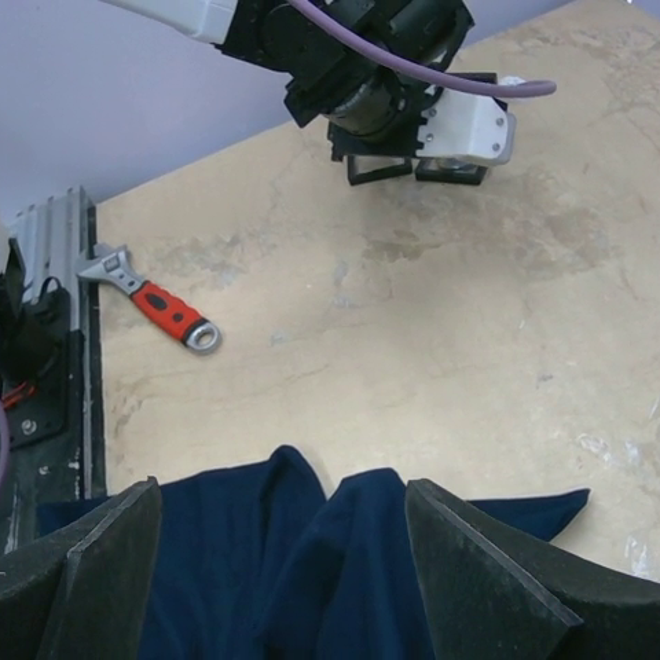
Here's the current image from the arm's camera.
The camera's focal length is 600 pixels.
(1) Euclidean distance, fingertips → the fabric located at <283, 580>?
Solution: 23.2 centimeters.
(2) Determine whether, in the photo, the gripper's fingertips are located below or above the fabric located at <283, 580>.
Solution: Above.
